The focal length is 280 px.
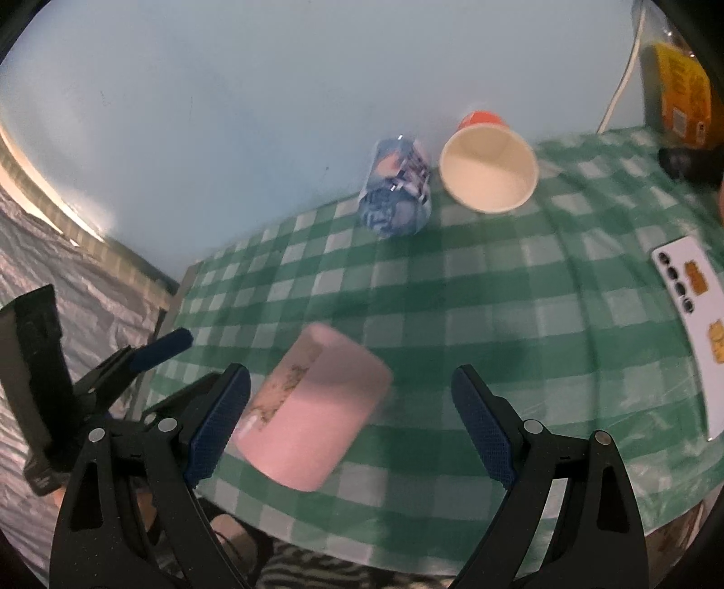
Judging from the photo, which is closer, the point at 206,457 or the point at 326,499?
the point at 206,457

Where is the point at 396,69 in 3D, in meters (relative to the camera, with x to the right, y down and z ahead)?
(0.047, -0.236, 0.218)

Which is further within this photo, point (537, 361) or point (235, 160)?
point (235, 160)

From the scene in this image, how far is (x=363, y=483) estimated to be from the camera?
161 mm

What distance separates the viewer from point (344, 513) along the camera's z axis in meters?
0.152

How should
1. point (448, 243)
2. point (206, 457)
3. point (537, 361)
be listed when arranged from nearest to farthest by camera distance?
point (206, 457) < point (537, 361) < point (448, 243)

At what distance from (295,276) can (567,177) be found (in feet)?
1.069

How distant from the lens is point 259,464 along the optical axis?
132 millimetres

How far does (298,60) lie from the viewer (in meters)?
0.217

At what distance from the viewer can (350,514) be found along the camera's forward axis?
0.150 m

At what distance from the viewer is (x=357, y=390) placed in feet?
0.498

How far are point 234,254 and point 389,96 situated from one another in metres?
0.349

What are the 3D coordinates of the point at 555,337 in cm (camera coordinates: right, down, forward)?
(13.8, 2.9, 14.9)

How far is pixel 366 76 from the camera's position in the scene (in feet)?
0.756

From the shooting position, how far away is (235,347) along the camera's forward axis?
1.023ft

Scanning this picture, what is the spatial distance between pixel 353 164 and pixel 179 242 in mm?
404

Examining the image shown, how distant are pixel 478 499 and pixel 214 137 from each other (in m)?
0.466

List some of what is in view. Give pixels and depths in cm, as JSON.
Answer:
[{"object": "mug", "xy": [317, 417], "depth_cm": 14.2}]
